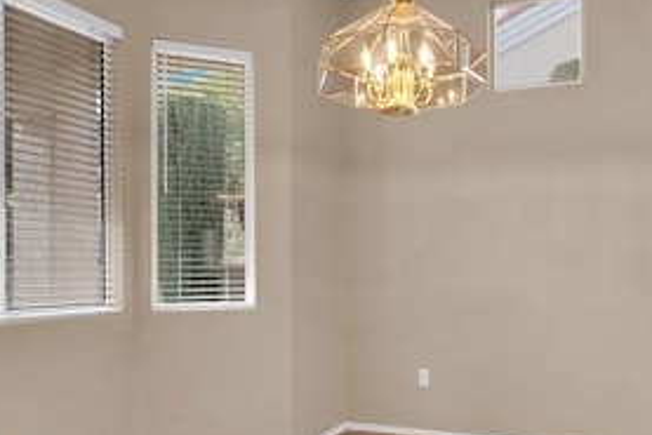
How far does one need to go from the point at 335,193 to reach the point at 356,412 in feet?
5.16

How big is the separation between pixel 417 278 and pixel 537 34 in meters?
1.80

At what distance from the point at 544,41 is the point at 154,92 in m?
2.45

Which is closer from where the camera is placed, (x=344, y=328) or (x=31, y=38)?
(x=31, y=38)

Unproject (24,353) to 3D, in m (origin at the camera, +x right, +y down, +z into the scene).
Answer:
(-1.36, 0.65, 2.92)

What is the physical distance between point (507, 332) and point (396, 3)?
2.46 meters

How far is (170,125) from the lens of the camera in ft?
12.1

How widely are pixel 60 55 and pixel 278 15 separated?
4.15ft

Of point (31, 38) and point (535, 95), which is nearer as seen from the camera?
point (31, 38)

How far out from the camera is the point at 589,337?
141 inches

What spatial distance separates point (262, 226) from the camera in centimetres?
378

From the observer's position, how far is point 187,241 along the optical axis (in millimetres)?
3674

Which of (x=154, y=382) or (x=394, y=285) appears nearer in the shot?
(x=154, y=382)

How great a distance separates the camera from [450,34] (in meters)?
2.09

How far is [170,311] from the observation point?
3589 millimetres

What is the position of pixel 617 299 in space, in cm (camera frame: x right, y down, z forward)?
(180, 51, 350)

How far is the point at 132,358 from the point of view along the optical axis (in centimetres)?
349

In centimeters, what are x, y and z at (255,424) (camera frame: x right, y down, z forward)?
(-40, 127, 364)

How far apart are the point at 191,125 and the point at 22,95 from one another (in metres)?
0.90

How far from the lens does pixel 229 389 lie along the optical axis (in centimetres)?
362

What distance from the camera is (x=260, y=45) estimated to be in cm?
387
